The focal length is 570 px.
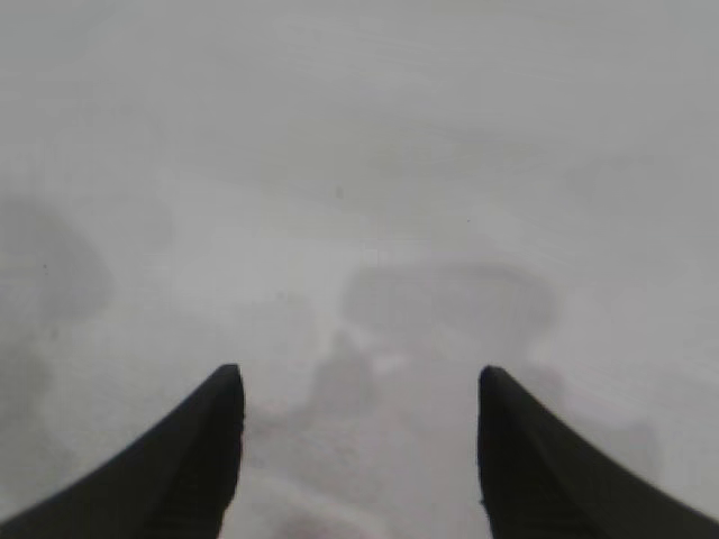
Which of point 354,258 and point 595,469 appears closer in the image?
point 595,469

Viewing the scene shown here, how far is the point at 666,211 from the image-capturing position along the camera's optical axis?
0.715ft

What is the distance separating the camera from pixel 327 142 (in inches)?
9.60

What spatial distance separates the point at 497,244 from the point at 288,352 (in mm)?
93

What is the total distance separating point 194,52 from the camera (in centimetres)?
26.2

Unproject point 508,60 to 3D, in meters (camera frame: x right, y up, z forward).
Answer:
(0.060, 0.081, 0.239)

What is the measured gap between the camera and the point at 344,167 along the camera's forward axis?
24.1cm

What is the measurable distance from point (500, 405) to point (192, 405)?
55 millimetres

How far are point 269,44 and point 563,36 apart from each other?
4.92 inches

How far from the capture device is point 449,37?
244 mm

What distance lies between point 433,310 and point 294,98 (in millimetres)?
109

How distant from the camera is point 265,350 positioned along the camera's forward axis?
0.231 m

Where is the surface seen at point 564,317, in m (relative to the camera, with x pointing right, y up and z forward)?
(0.075, -0.023, 0.217)

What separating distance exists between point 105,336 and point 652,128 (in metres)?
0.235

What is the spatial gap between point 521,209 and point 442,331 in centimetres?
5.7

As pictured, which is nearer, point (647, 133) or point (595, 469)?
point (595, 469)

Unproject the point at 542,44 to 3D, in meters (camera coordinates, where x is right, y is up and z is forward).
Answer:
(0.073, 0.087, 0.237)

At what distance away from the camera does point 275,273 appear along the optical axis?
0.237 metres

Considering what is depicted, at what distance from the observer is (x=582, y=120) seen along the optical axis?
0.229 meters

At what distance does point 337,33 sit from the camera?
9.96 inches
